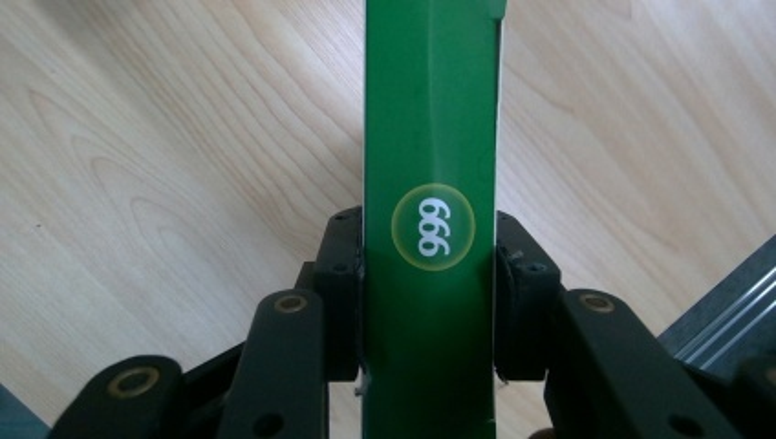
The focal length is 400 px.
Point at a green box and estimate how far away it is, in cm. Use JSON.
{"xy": [432, 37], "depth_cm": 8.5}
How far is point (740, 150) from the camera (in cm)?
24.8
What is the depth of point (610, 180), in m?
0.243
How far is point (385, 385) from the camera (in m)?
0.085
